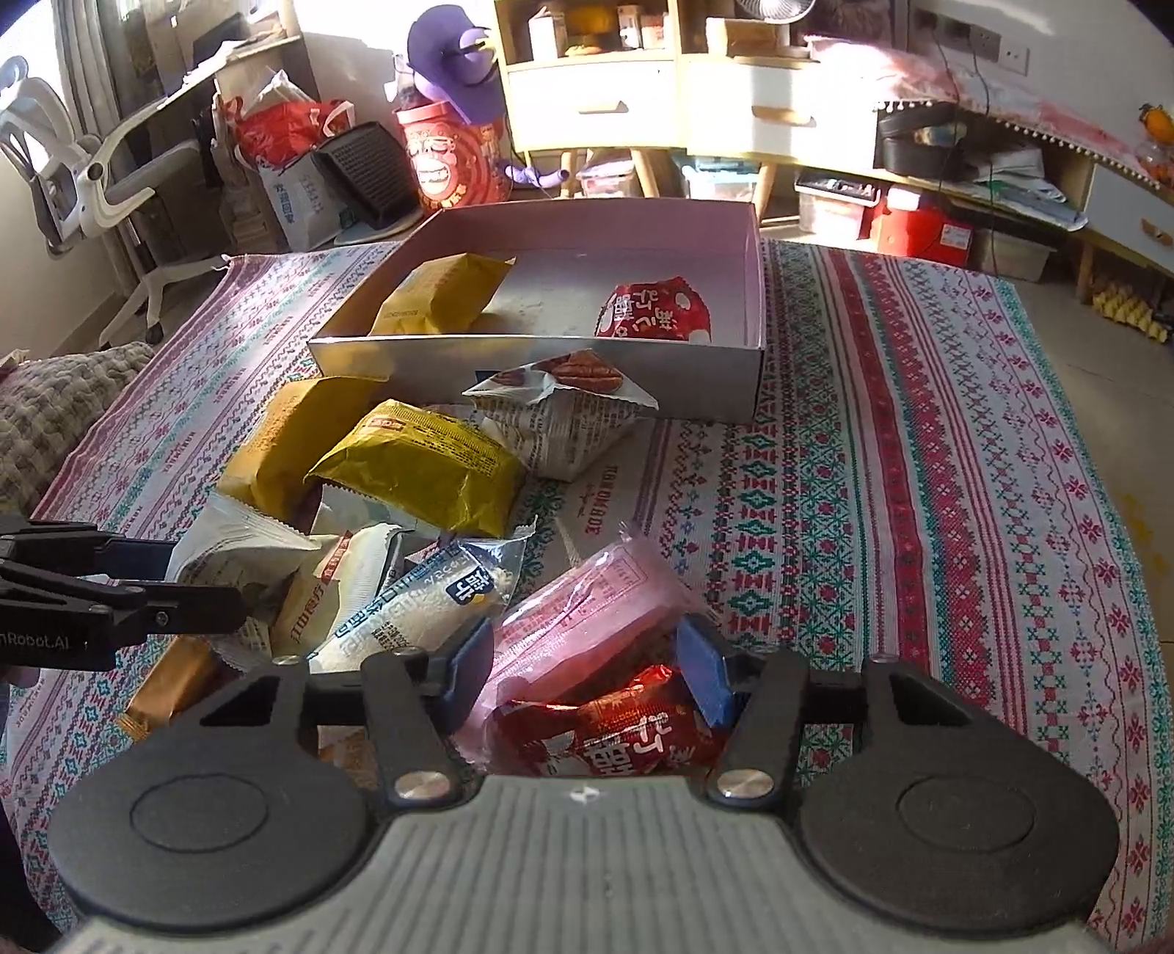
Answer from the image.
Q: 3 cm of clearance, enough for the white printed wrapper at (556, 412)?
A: No.
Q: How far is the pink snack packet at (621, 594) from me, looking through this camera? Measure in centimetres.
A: Estimated at 17.7 cm.
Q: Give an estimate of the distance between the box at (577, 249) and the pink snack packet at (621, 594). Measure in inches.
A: Estimated: 12.5 in.
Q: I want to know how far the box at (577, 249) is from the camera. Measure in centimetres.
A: The camera is 40.0 cm from the box at (577, 249).
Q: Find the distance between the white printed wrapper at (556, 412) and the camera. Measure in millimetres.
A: Looks like 213 mm.
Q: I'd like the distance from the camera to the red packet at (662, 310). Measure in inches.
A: The depth is 10.9 in.
